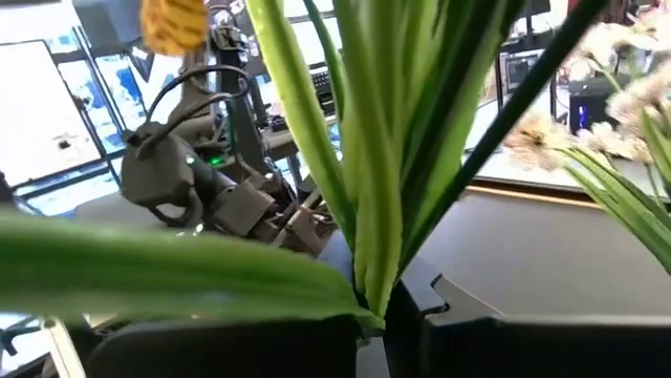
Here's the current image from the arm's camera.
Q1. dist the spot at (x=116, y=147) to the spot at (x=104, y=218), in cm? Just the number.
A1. 214.6

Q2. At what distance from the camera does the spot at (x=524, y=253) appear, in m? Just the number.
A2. 0.517

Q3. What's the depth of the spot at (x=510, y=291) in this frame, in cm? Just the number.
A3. 45.1

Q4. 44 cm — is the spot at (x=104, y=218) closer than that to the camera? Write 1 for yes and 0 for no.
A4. 0

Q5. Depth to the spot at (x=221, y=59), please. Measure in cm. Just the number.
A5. 45.6

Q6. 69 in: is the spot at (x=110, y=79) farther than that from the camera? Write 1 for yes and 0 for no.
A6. 1

